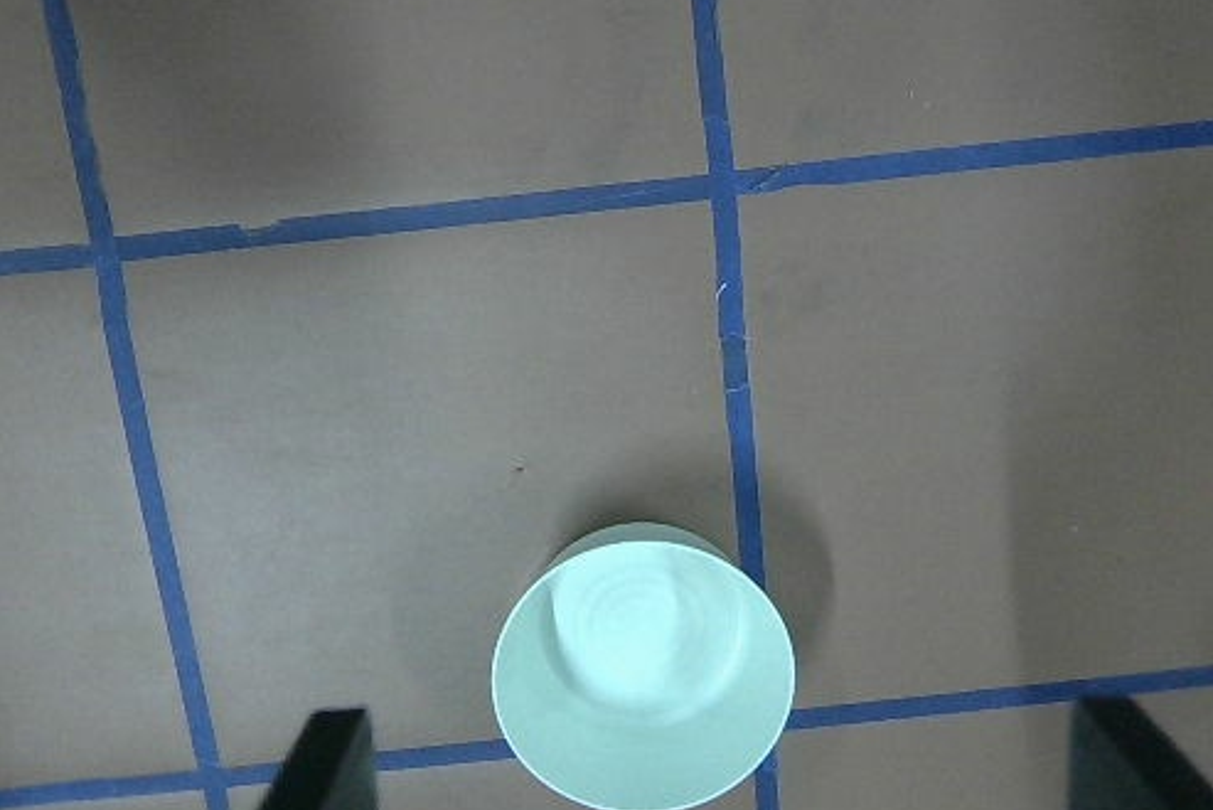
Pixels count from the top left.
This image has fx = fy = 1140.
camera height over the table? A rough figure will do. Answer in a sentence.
It's 45 centimeters up.
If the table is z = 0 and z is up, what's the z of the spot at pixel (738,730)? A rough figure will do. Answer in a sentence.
It's 3 centimeters up.
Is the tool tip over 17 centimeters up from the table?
yes
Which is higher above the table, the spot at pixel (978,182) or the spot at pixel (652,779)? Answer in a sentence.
It's the spot at pixel (652,779).
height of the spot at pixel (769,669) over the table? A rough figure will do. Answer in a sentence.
It's 3 centimeters up.
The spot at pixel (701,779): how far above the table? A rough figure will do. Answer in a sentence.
Its height is 4 centimeters.
